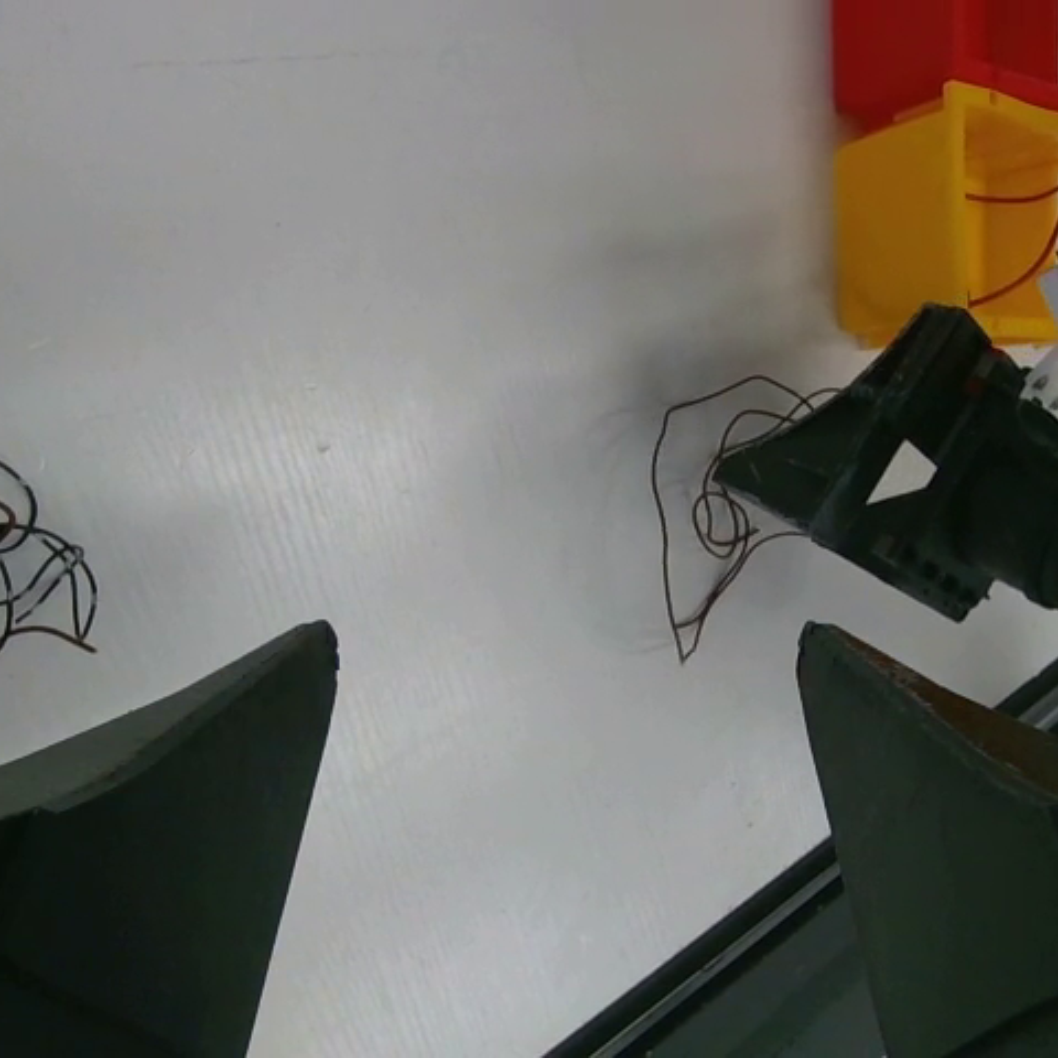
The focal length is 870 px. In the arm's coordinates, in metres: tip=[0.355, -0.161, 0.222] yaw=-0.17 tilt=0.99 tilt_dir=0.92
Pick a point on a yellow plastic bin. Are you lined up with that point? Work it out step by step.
Yellow plastic bin: at (918, 243)
Going straight down, the gripper lands at: (254, 566)
Error right in the picture ~ 0.310 m
Error up in the picture ~ 0.151 m
Picture right, in the arm's axes = (cos(yaw), sin(yaw)) = (cos(-0.17), sin(-0.17)) = (0.986, -0.169)
Picture up, in the arm's axes = (-sin(yaw), cos(yaw)) = (0.169, 0.986)
Move = error right * picture right + error up * picture up = 0.310 * (0.986, -0.169) + 0.151 * (0.169, 0.986) = (0.331, 0.096) m
New position = tip + move = (0.355, -0.161) + (0.331, 0.096) = (0.686, -0.065) m
Length of the move = sqrt(0.331**2 + 0.096**2) = 0.345 m
Lined up (within 0.02 m)? 0.345 >= 0.02, so no
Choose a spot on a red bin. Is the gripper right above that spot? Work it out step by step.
Red bin: at (900, 49)
Going straight down, the gripper lands at: (254, 566)
Error right in the picture ~ 0.305 m
Error up in the picture ~ 0.248 m
Picture right, in the arm's axes = (cos(yaw), sin(yaw)) = (cos(-0.17), sin(-0.17)) = (0.986, -0.169)
Picture up, in the arm's axes = (-sin(yaw), cos(yaw)) = (0.169, 0.986)
Move = error right * picture right + error up * picture up = 0.305 * (0.986, -0.169) + 0.248 * (0.169, 0.986) = (0.343, 0.193) m
New position = tip + move = (0.355, -0.161) + (0.343, 0.193) = (0.698, 0.032) m
Length of the move = sqrt(0.343**2 + 0.193**2) = 0.394 m
Lined up (within 0.02 m)? 0.394 >= 0.02, so no
